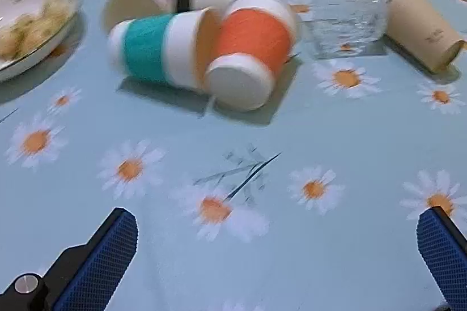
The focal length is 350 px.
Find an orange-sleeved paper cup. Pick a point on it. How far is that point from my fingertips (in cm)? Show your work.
Where the fingertips would meet: pixel (279, 206), depth ≈ 13.1 cm
Orange-sleeved paper cup: pixel (260, 28), depth ≈ 29.0 cm
Ahead = object depth - fingertip depth = 29.0 - 13.1 = 15.9 cm
Right of the fingertips ≈ -1.6 cm
Down from the fingertips ≈ -10.8 cm
Straight-line distance = sqrt(ahead^2 + right^2 + down^2) = sqrt(15.9^2 + (-1.6)^2 + (-10.8)^2) = 19.3 cm
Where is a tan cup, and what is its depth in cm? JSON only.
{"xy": [417, 28], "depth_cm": 34.7}
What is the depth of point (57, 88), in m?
0.306
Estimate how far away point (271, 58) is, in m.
0.286
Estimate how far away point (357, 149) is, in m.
0.286
